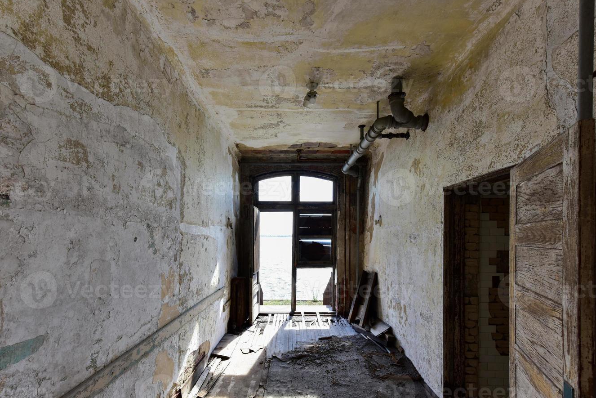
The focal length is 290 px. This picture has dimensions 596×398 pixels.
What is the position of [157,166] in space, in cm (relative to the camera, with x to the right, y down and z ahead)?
(-106, -25, 224)

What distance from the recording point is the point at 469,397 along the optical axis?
2.58 m

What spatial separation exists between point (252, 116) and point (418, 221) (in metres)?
2.45

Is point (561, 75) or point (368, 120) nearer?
point (561, 75)

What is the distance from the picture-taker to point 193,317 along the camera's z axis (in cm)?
303

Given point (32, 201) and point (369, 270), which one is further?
point (369, 270)

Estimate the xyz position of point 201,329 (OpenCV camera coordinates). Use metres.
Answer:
(-1.11, 1.51, 3.36)

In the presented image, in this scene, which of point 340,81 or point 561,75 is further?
point 340,81

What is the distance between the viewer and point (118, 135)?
174cm

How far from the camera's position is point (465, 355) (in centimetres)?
262

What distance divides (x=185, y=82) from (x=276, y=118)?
1.36 meters

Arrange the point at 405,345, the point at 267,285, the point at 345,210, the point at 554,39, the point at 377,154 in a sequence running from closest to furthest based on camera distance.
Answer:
the point at 554,39 < the point at 405,345 < the point at 377,154 < the point at 345,210 < the point at 267,285

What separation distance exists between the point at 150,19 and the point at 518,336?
2949 mm

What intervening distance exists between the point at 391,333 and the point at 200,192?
10.5ft

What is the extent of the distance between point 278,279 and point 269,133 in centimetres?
1055

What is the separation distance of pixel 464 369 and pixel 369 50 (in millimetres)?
2929

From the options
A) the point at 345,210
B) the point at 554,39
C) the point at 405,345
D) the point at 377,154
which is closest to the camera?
the point at 554,39

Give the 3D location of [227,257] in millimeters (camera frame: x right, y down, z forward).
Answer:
(-1153, 959, 4815)

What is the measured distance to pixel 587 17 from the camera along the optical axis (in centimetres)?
109

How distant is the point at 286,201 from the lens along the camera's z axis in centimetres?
624

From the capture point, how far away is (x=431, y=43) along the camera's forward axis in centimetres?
214

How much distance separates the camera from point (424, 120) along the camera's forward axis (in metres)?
2.93

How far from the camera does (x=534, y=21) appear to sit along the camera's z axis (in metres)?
1.54
